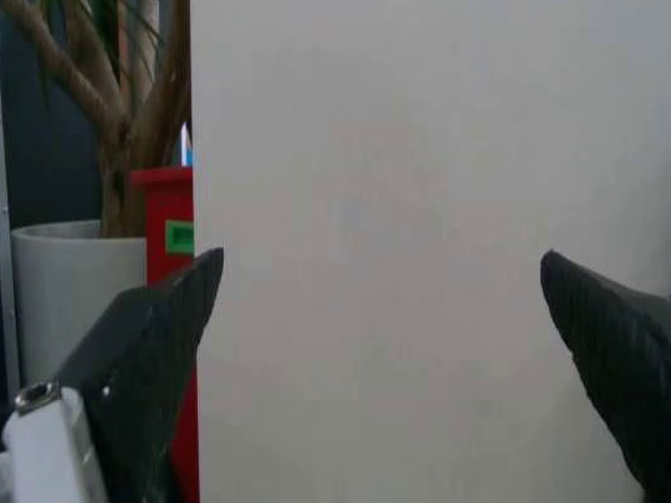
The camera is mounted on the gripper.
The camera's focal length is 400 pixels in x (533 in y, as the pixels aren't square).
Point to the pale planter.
<71, 298>
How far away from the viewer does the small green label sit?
~65 cm
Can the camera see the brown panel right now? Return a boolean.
False
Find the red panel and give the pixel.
<185, 447>
